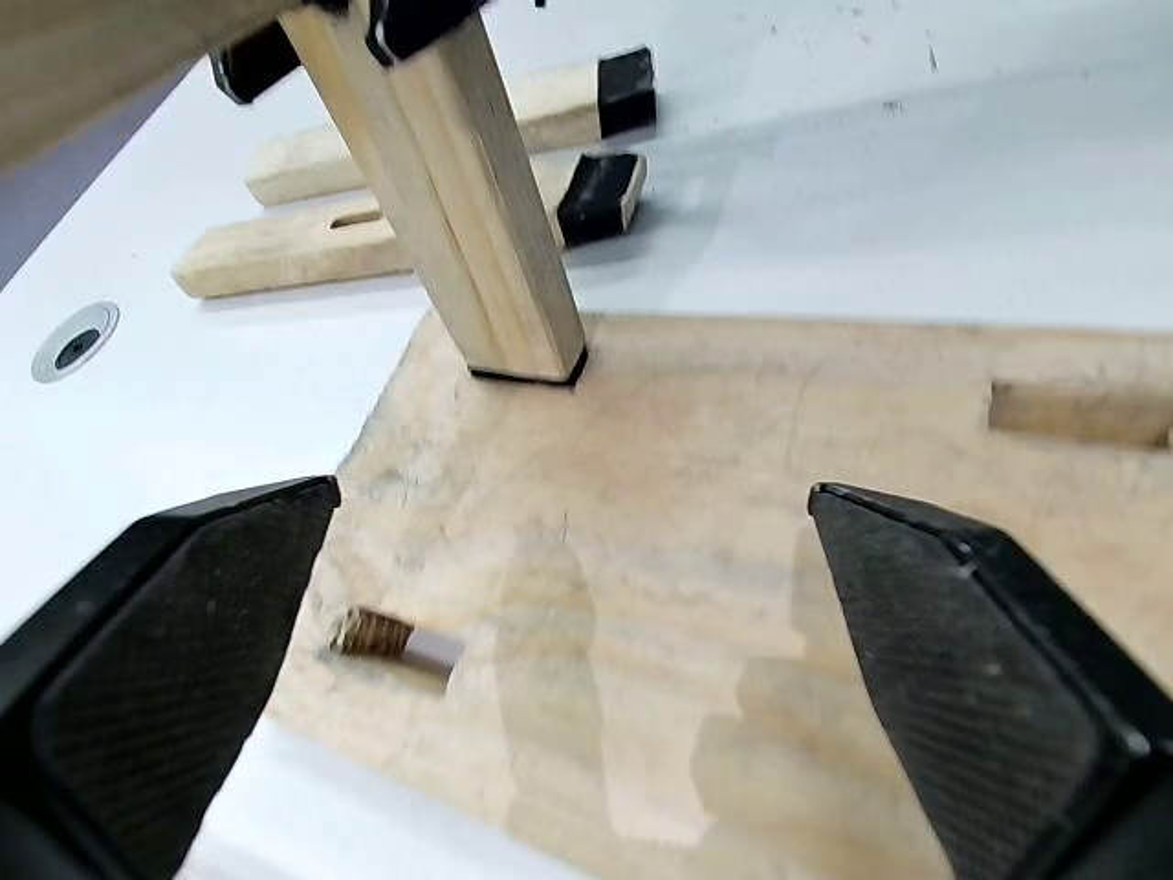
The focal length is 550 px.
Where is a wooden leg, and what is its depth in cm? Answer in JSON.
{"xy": [426, 123], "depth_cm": 14.1}
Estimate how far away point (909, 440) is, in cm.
14.2
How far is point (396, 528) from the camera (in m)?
0.168
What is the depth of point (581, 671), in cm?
13.5
